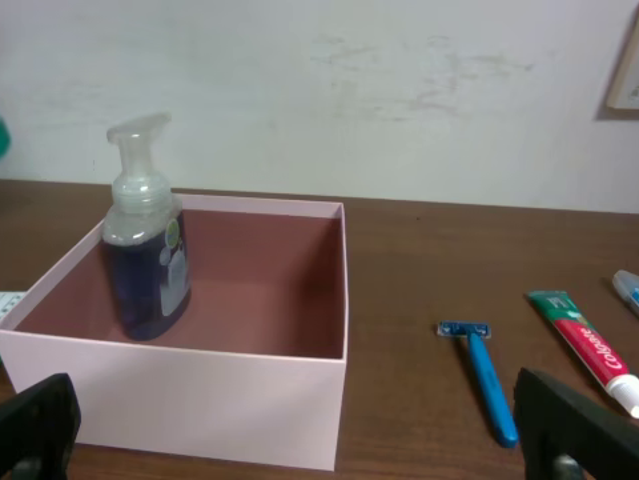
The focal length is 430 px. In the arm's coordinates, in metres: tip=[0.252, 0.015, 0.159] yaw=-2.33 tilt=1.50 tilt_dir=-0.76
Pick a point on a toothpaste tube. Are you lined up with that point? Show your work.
Toothpaste tube: pixel (553, 304)
Where the gripper would land if lowered straight down: below the picture
Gap right in the picture ≈ 0.244 m
Gap up in the picture ≈ 0.251 m
Picture right, in the arm's axes = (cos(yaw), sin(yaw)) = (cos(-2.33), sin(-2.33)) = (-0.688, -0.725)
Picture up, in the arm's axes = (-sin(yaw), cos(yaw)) = (0.725, -0.688)
Move = gap right × picture right + gap up × picture up = 0.244 × (-0.688, -0.725) + 0.251 × (0.725, -0.688) = (0.014, -0.350) m
Goal = tip + move = (0.252, 0.015) + (0.014, -0.350) = (0.266, -0.335) m
Length of the move = √(0.014² + (-0.350)²) = 0.350 m
Lined up (within 0.02 m)? 0.350 ≥ 0.02, so no
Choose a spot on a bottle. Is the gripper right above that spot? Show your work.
Bottle: pixel (145, 226)
Where the gripper would land if lowered straight down: below the picture
Gap right in the picture ≈ -0.102 m
Gap up in the picture ≈ 0.212 m
Picture right, in the arm's axes = (cos(yaw), sin(yaw)) = (cos(-2.33), sin(-2.33)) = (-0.688, -0.725)
Picture up, in the arm's axes = (-sin(yaw), cos(yaw)) = (0.725, -0.688)
Move = gap right × picture right + gap up × picture up = -0.102 × (-0.688, -0.725) + 0.212 × (0.725, -0.688) = (0.224, -0.072) m
Goal = tip + move = (0.252, 0.015) + (0.224, -0.072) = (0.476, -0.057) m
Length of the move = √(0.224² + (-0.072)²) = 0.235 m
Lined up (within 0.02 m)? 0.235 ≥ 0.02, so no
